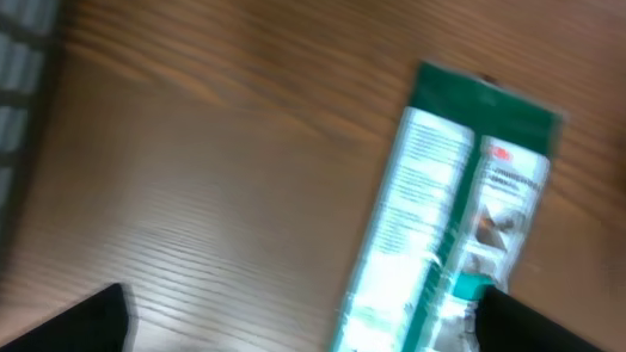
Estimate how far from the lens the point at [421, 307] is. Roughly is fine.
Looks like 32 centimetres.
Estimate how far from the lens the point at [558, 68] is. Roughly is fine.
Looks like 33 centimetres.
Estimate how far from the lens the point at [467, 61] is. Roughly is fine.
Looks like 32 centimetres.
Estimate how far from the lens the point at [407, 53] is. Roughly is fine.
Looks like 31 centimetres.
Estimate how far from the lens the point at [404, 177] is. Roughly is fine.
Looks like 31 centimetres.
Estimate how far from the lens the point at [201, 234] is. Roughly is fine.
Looks like 30 centimetres.
